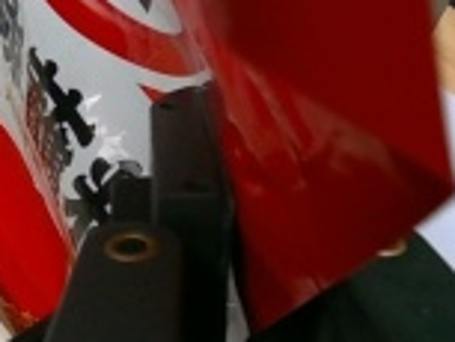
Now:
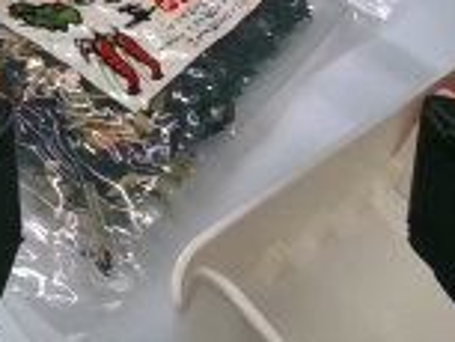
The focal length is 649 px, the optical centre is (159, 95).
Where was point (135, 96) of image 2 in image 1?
out of view
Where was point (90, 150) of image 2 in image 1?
out of view
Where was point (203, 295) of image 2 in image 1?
out of view
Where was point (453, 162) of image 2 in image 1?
on the gripper
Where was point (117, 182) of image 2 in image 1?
out of view
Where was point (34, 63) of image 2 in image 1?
out of view
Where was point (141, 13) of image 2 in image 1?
out of view
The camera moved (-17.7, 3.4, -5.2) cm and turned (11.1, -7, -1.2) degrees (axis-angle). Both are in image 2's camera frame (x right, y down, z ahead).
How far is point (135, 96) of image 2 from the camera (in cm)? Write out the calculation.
Match in image 1: out of view, so can't triangulate
Estimated depth ≈ 28.1 cm
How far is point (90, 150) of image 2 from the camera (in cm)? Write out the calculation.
Match in image 1: out of view, so can't triangulate
Estimated depth ≈ 26.1 cm
